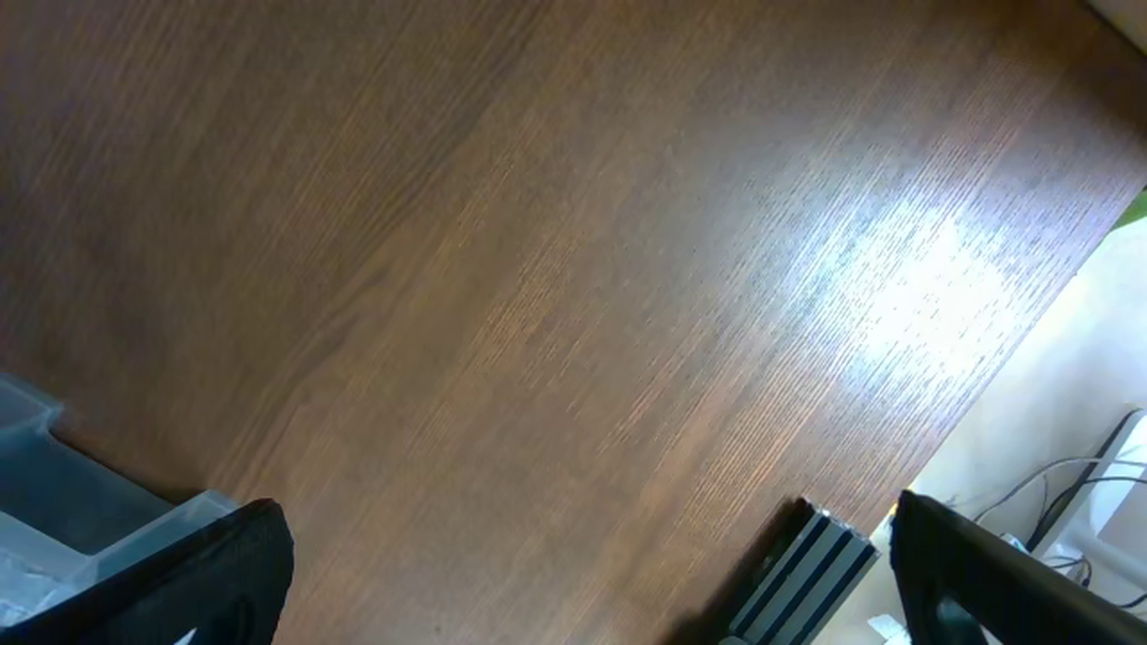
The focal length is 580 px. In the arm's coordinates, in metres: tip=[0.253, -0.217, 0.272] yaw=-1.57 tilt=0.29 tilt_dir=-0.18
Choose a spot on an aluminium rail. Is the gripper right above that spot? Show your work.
Aluminium rail: at (809, 574)
Spot straight below the gripper: (547, 310)
Offset right in the picture ≈ 0.183 m
Offset up in the picture ≈ -0.186 m
Picture right, in the arm's axes = (cos(yaw), sin(yaw)) = (cos(-1.57), sin(-1.57)) = (0.001, -1.000)
Picture up, in the arm's axes = (-sin(yaw), cos(yaw)) = (1.000, 0.001)
Move = offset right * picture right + offset up * picture up = 0.183 * (0.001, -1.000) + (-0.186) * (1.000, 0.001) = (-0.186, -0.183) m
Goal = tip + move = (0.253, -0.217) + (-0.186, -0.183) = (0.067, -0.400) m
Length of the move = sqrt((-0.186)^2 + (-0.183)^2) = 0.261 m
Lined up (within 0.02 m)? 0.261 >= 0.02, so no
